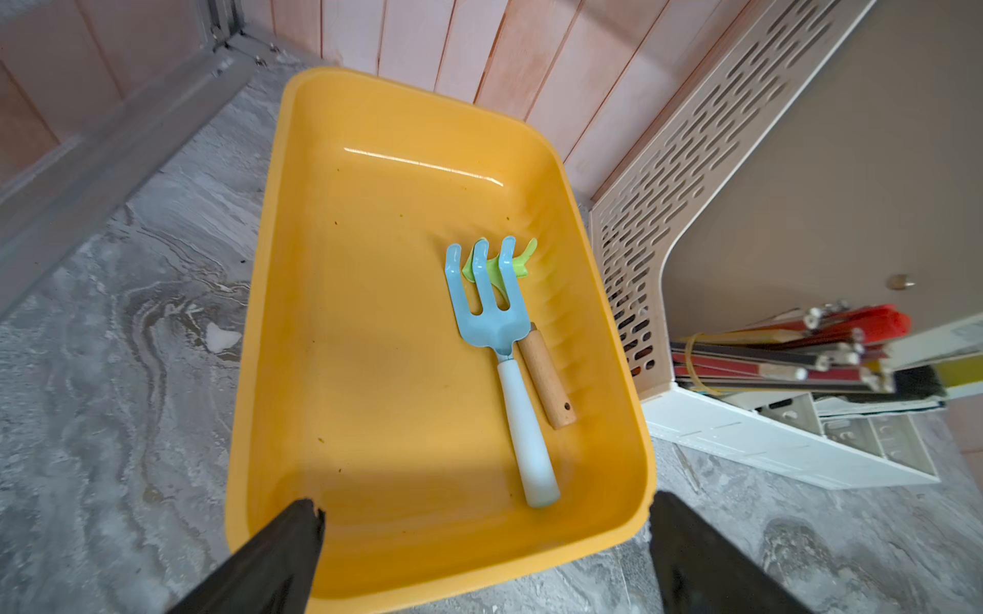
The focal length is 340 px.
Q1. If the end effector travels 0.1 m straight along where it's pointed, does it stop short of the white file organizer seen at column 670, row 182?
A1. Yep.

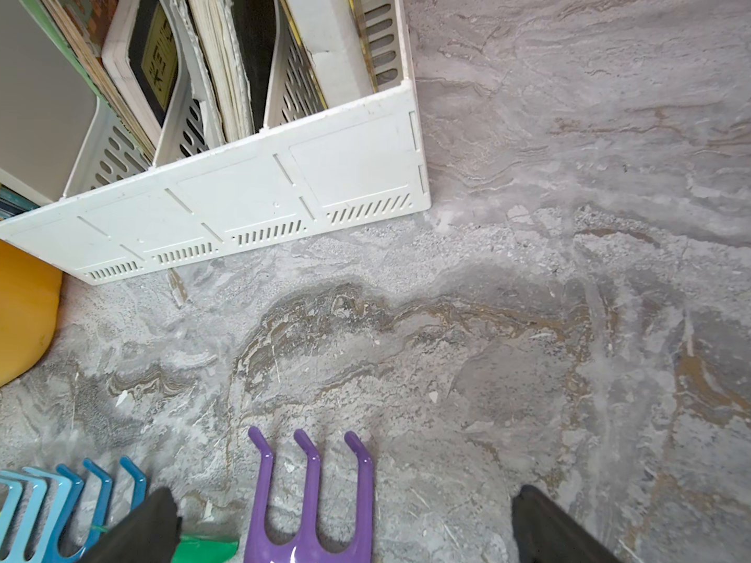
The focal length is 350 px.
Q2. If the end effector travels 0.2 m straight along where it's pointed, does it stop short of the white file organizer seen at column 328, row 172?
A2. Nope.

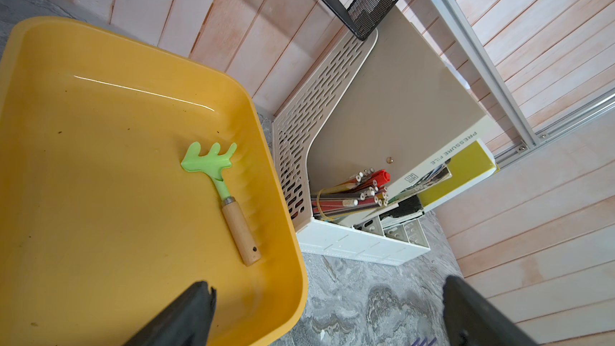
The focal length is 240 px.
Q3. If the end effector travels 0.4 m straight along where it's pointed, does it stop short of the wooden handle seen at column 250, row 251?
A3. Nope.

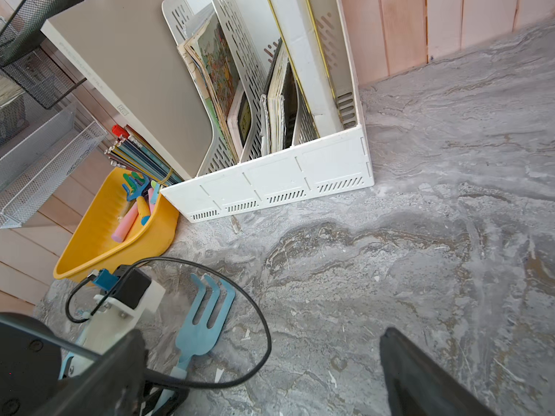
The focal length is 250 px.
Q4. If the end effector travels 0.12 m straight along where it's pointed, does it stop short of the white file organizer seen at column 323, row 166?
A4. Yep.

